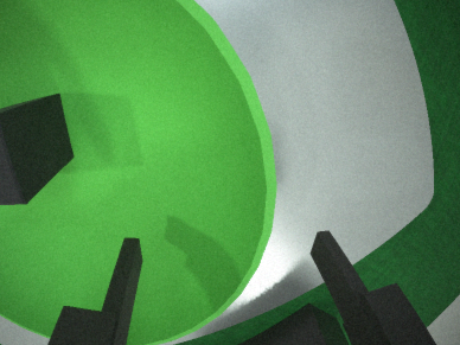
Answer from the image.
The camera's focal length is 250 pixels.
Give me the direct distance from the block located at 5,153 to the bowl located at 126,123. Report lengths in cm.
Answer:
5.3
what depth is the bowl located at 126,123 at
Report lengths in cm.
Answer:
9.9
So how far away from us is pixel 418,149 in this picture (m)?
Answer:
0.138
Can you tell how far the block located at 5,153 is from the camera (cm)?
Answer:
5.3
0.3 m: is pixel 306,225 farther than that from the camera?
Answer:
no
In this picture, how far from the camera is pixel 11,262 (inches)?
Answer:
4.0
